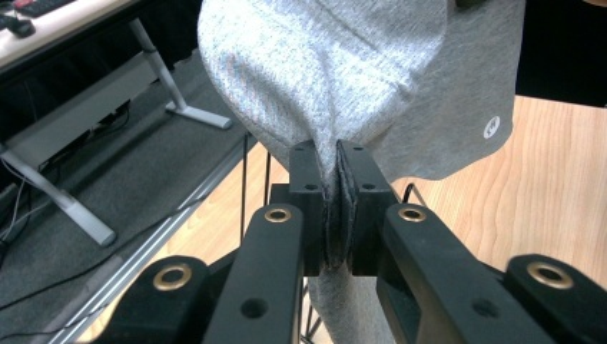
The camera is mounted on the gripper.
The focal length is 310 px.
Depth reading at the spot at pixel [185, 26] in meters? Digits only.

2.13

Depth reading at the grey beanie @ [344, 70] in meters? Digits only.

0.14

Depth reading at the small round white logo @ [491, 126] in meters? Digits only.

0.20

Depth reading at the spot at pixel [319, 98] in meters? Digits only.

0.11

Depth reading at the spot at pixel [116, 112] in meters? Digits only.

1.90

